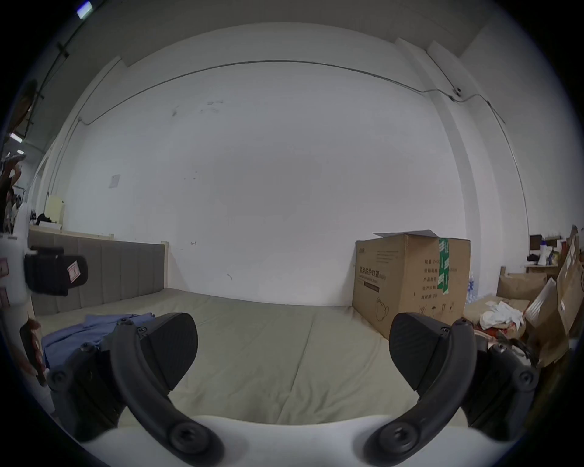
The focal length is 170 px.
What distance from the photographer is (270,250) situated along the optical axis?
1.224 metres

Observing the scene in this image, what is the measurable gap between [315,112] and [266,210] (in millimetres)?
1047

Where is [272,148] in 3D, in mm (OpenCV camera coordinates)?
(-162, -704, 1309)

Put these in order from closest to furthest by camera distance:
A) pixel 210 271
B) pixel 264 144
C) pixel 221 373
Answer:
pixel 221 373 < pixel 210 271 < pixel 264 144

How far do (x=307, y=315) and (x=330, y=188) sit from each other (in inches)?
36.18

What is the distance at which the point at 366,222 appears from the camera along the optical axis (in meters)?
1.253

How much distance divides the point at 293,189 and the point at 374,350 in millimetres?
1135

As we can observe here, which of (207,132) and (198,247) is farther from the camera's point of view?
(207,132)

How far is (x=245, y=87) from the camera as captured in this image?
139.8cm

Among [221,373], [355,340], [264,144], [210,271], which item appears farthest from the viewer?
[264,144]

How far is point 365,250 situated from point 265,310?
747 mm

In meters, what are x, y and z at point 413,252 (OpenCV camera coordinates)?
(0.528, 0.080, 0.627)

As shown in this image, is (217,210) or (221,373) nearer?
(221,373)

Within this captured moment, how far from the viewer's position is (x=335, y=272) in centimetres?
121.9

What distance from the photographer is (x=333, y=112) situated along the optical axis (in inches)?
53.44

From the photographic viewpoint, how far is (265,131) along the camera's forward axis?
4.356ft

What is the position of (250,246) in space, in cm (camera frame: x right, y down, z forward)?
(-30.2, 9.1, 122.3)

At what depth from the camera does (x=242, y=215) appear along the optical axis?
1.246 metres

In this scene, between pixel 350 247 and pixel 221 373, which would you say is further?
pixel 350 247

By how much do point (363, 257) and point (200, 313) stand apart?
1052mm

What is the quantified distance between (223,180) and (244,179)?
0.175 metres

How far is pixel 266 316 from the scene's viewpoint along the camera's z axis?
35.37 inches

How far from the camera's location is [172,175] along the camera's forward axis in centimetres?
127.2
